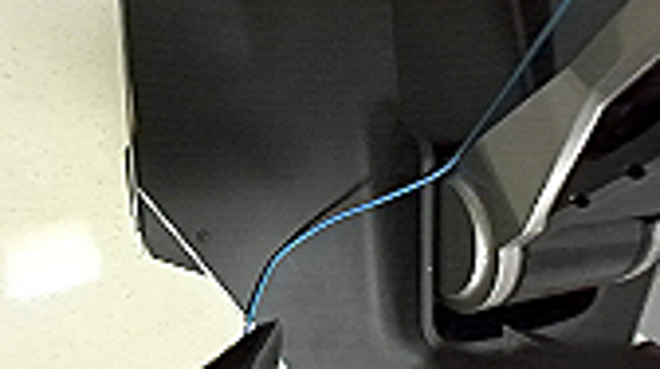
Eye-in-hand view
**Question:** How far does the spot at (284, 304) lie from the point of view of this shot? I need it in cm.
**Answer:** The depth is 29.5cm.

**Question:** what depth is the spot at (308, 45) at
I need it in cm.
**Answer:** It's 30.7cm away.

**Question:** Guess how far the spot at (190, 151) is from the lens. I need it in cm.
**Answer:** That's 28.4cm.

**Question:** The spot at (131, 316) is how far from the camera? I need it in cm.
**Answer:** 58.0cm.

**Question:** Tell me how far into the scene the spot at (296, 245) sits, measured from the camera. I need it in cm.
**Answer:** The depth is 29.5cm.

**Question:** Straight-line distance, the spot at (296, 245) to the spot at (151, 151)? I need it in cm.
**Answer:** Just about 13.6cm.

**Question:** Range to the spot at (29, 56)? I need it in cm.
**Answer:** The camera is 49.2cm from the spot at (29, 56).

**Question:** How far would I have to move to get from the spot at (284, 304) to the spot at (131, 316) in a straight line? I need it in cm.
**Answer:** Estimated: 42.0cm.

